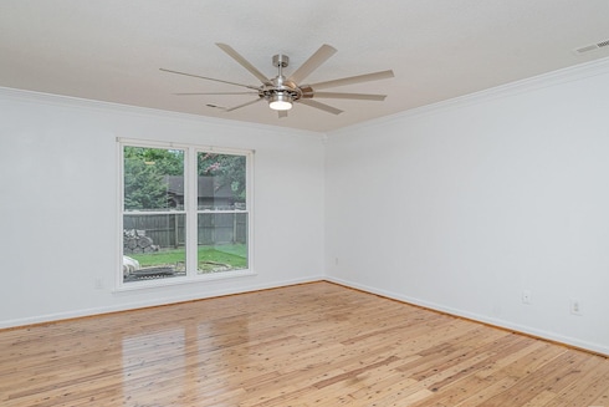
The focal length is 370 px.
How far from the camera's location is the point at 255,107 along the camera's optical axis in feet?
15.5

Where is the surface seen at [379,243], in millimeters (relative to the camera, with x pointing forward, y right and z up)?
(5442, 1134, -601)

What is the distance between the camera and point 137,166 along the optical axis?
4.92m

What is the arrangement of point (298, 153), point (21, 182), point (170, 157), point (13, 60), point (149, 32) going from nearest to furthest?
1. point (149, 32)
2. point (13, 60)
3. point (21, 182)
4. point (170, 157)
5. point (298, 153)

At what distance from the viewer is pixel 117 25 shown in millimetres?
2649

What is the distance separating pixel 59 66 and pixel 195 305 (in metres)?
3.11

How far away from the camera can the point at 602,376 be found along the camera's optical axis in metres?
2.76

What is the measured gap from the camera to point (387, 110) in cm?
484

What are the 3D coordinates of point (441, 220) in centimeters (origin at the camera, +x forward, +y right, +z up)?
(456, 174, -22)

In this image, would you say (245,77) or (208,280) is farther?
(208,280)

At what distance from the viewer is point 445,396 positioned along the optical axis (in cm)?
252

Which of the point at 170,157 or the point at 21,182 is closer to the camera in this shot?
the point at 21,182

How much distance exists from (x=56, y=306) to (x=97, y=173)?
1616 mm

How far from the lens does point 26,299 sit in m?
4.17

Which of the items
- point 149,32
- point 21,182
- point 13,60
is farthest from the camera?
point 21,182

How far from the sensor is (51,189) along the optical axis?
4312mm

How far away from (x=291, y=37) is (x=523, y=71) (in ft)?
7.46

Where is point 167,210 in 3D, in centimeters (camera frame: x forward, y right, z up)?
(510, -187, -11)

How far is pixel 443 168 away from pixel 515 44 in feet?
6.14

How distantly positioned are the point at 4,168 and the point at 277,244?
3.54 metres

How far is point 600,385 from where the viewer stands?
2627 millimetres

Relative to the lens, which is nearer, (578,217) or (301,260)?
(578,217)

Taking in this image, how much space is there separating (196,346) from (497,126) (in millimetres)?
3869
